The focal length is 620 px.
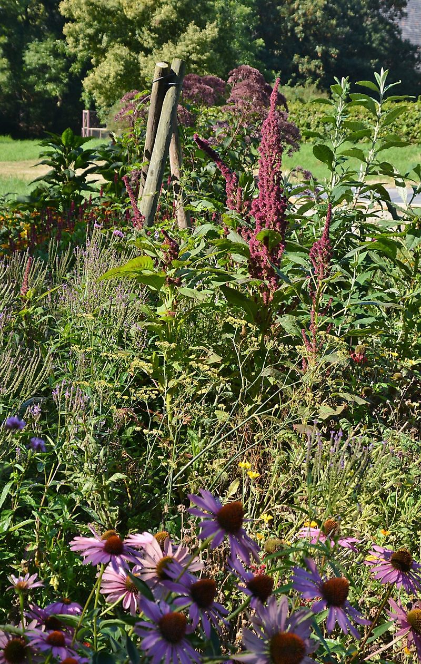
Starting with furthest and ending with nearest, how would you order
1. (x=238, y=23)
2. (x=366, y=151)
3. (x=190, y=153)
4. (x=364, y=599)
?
(x=238, y=23)
(x=366, y=151)
(x=190, y=153)
(x=364, y=599)

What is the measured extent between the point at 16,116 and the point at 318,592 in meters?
33.7

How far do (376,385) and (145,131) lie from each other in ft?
12.5

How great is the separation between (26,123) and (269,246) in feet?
103

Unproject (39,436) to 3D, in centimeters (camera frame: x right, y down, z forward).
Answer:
(-61, 37, 223)

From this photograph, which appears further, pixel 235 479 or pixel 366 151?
pixel 366 151

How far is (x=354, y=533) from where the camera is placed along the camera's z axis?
207 centimetres

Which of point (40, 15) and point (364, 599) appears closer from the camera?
point (364, 599)

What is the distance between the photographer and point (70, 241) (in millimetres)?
4285

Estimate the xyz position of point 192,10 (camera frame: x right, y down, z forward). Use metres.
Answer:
(-0.62, -11.22, 21.72)

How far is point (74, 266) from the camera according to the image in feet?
12.2

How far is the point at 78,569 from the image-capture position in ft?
6.07

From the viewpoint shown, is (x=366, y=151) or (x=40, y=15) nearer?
(x=366, y=151)

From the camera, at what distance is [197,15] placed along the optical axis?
72.7ft

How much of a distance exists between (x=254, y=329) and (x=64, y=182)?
3.21 m

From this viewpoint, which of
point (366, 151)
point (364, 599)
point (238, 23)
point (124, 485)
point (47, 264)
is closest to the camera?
point (364, 599)

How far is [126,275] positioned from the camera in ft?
9.33

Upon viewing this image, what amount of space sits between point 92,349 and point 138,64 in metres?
21.4

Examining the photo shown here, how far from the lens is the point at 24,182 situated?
11.8 metres

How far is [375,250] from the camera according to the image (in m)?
3.36

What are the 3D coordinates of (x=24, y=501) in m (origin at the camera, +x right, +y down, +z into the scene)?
(-0.58, 0.53, 1.96)

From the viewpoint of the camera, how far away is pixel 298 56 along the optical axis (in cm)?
3609

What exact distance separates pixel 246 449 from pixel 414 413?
4.57 ft
